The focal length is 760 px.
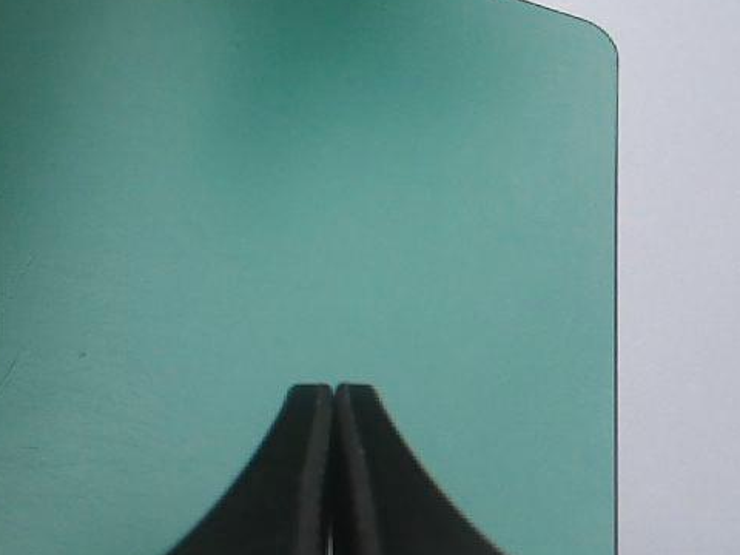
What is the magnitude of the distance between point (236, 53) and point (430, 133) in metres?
0.151

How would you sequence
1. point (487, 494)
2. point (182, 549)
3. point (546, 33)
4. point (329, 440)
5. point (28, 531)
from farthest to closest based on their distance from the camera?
point (546, 33) > point (487, 494) > point (28, 531) > point (329, 440) > point (182, 549)

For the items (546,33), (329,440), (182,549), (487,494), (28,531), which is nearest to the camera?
(182,549)

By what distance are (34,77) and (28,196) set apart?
0.087 meters

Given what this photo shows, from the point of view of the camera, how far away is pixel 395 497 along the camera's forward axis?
0.285 feet

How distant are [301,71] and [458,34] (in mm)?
139

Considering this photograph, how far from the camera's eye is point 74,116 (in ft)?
1.562

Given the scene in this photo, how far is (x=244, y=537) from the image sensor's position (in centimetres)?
7.7

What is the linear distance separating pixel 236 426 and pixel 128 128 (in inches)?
8.06

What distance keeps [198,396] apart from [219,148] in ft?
0.547

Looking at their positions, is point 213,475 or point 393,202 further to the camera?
point 393,202

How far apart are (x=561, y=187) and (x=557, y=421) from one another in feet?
0.576

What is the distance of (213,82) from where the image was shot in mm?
516

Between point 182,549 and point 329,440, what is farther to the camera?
point 329,440

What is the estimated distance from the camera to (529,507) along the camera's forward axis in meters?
0.468

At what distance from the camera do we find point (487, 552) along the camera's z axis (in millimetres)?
76

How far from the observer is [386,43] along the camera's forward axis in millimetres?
574

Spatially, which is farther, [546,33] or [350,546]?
[546,33]

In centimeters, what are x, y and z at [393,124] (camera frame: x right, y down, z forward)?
(1.7, -11.1, 54.8)

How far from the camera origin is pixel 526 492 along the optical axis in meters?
0.471

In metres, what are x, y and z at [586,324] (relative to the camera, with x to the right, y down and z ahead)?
(0.146, 0.031, 0.530)

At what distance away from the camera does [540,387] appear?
1.644ft

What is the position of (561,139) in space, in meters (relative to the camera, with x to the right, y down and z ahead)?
(0.146, -0.105, 0.587)
